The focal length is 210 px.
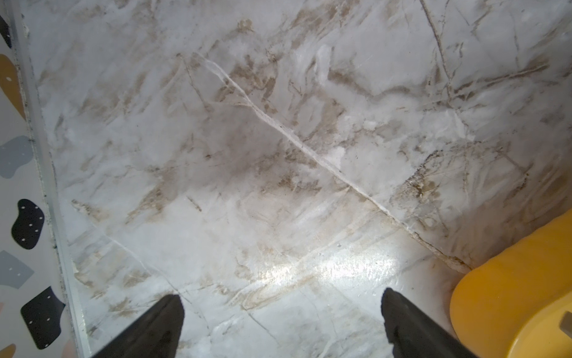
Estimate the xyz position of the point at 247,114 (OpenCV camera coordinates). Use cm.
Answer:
(-3.3, -5.1, 17.9)

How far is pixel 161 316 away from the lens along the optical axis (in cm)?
7.8

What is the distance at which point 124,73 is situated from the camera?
17.7 centimetres

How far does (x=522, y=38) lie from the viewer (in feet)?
0.580

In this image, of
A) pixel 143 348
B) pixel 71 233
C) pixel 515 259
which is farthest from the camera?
pixel 71 233

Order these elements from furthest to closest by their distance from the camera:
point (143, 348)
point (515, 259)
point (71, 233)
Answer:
point (71, 233) > point (515, 259) > point (143, 348)

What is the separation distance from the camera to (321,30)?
0.573 feet

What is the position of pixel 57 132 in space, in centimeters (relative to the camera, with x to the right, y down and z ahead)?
(-20.1, -3.9, 18.1)

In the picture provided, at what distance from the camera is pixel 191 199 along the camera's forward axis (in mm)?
185

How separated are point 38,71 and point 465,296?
403mm

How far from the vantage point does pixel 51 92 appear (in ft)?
0.584

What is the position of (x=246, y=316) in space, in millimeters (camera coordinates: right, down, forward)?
(-38, 123, 194)

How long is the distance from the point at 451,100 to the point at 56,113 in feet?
1.112

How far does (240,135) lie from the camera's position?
0.593 feet

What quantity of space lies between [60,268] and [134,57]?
19.5 centimetres

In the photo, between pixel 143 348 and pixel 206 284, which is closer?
pixel 143 348

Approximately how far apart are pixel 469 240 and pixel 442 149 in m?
0.082

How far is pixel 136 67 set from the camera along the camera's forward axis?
0.579 ft

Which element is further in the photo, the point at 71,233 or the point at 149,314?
the point at 71,233

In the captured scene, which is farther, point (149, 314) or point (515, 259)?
point (515, 259)

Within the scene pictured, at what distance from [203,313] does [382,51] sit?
0.881 ft

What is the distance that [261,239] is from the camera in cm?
18.8

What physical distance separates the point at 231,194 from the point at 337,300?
0.440ft
